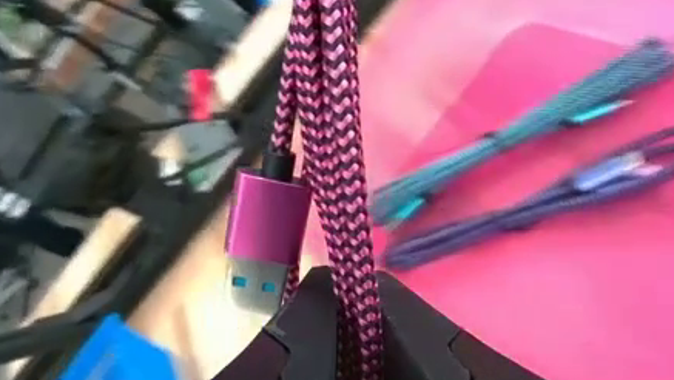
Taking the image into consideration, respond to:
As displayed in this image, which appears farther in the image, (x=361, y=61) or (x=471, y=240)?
(x=361, y=61)

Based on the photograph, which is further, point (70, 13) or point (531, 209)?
point (70, 13)

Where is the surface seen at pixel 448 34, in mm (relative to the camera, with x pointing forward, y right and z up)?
(338, 72, 101)

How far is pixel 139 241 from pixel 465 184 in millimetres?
319

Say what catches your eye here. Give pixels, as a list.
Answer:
- doubled magenta braided USB cable (332, 166)

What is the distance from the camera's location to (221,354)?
1.144ft

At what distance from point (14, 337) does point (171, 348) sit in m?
0.157

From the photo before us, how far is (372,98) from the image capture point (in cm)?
36.0

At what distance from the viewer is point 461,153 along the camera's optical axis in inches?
10.39

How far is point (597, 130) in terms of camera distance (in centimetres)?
24.3

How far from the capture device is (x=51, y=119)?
1.138 ft

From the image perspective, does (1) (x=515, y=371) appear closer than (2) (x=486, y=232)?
Yes

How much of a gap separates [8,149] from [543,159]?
1.125 feet

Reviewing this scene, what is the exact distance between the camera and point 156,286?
44.5cm

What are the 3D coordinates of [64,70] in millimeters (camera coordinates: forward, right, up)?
(1237, -690, 302)

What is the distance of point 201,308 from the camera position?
0.388m

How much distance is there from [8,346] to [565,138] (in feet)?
1.513

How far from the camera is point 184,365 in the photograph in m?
0.371
